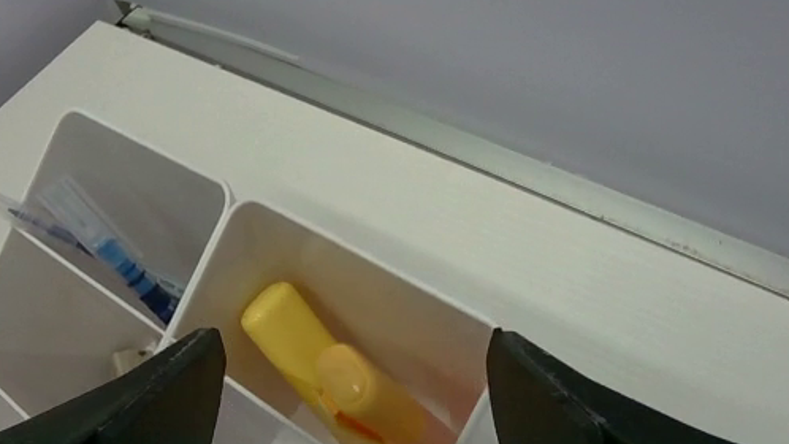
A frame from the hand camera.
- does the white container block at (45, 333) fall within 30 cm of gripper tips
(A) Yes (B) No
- (A)
